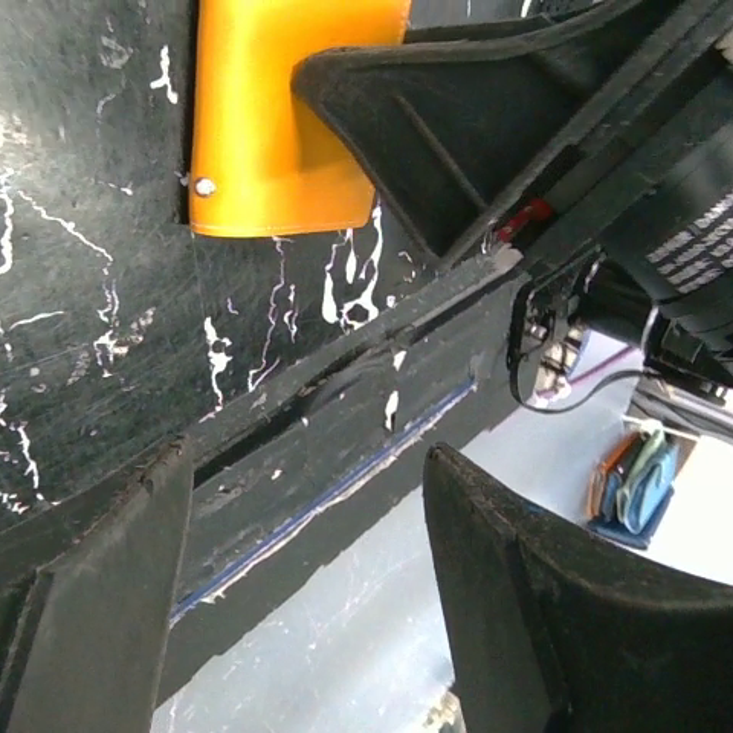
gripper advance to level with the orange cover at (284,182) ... 11 centimeters
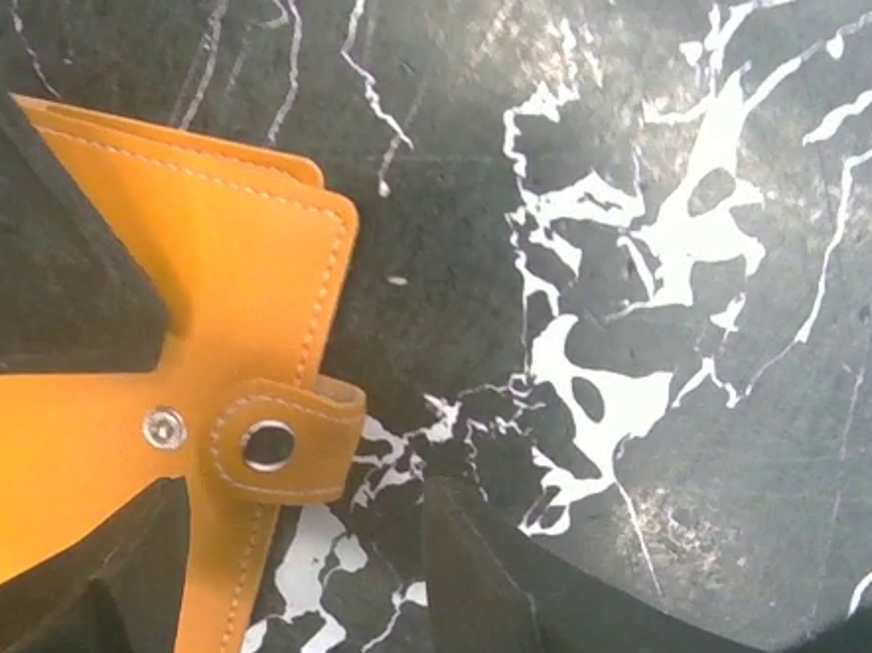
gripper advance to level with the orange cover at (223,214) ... 4 centimeters
